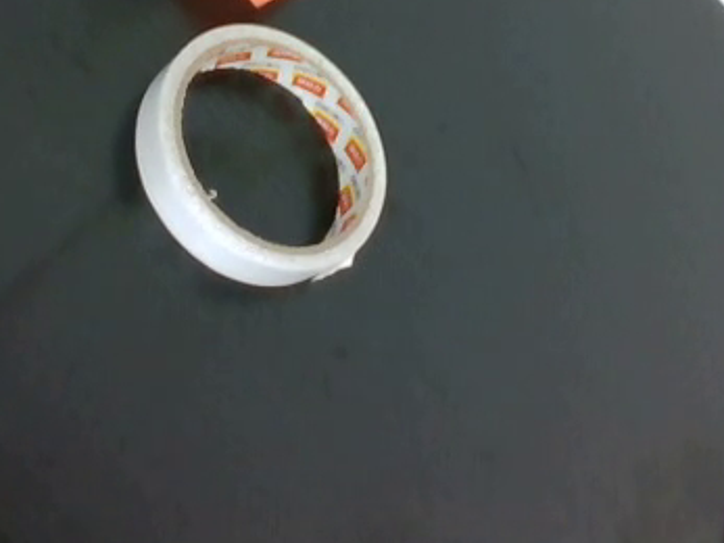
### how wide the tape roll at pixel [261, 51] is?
about 10 centimetres

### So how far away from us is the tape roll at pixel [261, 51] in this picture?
about 49 centimetres

